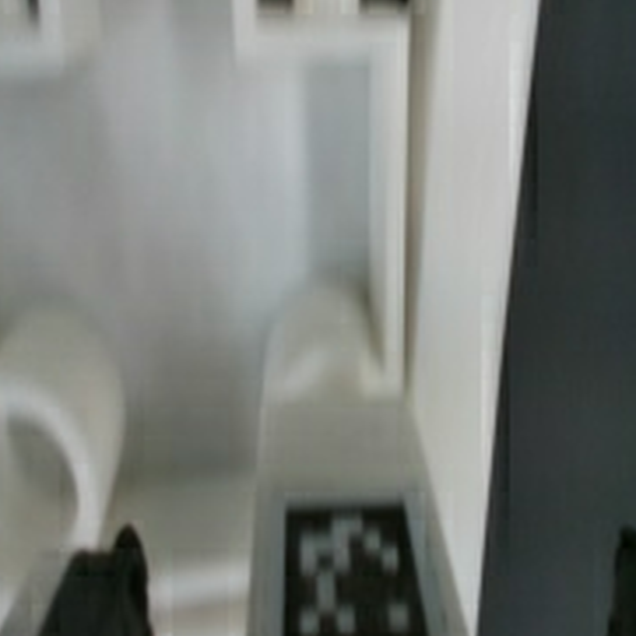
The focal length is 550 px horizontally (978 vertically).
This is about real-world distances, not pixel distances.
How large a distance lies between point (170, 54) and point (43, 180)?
0.116 ft

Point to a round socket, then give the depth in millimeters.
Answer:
[19,465], 144 millimeters

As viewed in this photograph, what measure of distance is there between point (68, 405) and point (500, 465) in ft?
0.39

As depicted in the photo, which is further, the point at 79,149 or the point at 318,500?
the point at 79,149

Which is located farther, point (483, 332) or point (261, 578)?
point (483, 332)

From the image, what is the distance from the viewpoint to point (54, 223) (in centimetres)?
14.0

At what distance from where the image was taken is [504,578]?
0.578 feet

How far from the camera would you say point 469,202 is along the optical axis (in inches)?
4.71

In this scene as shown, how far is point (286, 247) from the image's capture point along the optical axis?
0.479ft

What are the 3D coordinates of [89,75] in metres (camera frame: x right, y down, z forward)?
(-0.054, -0.032, 0.133)

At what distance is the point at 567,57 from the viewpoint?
144 mm

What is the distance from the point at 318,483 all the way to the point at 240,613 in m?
0.04

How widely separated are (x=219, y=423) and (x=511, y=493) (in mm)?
89

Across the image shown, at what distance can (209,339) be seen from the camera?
0.15 metres

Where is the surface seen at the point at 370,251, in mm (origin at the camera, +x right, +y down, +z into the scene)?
(14, -10, 147)

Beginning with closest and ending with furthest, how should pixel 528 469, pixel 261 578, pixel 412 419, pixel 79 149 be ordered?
1. pixel 261 578
2. pixel 412 419
3. pixel 79 149
4. pixel 528 469

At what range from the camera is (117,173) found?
0.455 feet

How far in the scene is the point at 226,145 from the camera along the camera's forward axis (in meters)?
0.14
